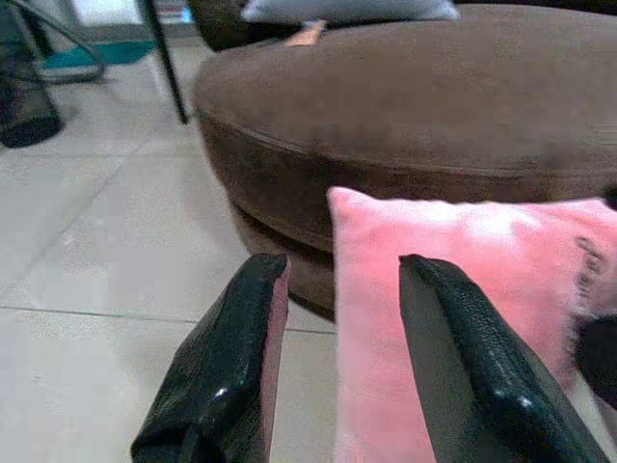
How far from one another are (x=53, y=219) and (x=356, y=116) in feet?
2.841

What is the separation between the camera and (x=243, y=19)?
59.3 centimetres

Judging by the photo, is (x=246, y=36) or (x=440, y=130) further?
(x=246, y=36)

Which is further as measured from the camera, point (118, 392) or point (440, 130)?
point (118, 392)

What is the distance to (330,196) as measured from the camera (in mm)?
406

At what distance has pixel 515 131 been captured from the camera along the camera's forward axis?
0.378 metres

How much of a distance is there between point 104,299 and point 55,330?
9.4 cm

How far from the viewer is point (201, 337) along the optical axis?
6.7 centimetres

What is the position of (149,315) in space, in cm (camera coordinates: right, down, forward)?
(-30.3, 15.1, 71.6)

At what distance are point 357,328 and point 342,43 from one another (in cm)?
35.6

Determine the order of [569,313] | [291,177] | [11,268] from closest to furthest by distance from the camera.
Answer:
[569,313] → [291,177] → [11,268]

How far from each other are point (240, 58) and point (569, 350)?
1.726 ft

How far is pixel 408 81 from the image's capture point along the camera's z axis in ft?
1.392

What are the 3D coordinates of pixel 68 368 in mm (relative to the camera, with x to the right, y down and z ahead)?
(-409, 225, 645)

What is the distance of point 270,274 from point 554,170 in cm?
38.4

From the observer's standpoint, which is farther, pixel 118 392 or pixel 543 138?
pixel 118 392

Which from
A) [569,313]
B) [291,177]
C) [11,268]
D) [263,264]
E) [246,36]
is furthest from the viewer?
[11,268]

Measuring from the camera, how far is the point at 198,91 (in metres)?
0.553

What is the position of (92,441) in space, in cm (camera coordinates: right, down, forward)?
(-32.0, 29.8, 55.7)

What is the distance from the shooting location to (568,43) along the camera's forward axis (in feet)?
1.510

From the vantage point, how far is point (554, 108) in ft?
1.269

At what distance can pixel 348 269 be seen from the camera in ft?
1.283

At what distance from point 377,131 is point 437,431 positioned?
13.98 inches
